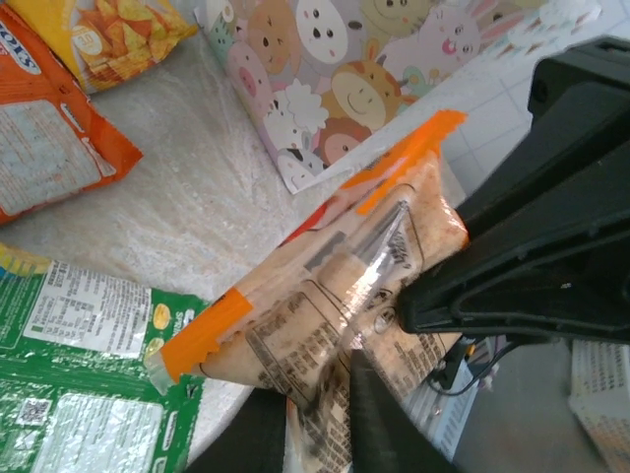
### Turn this photo upside down. Is the yellow packet at pixel (105, 39) then to the right or left of the gripper?
right

### In a left-right flipped copy of this image, is the gripper to the right or left of the green packet at pixel (82, 406)?
left

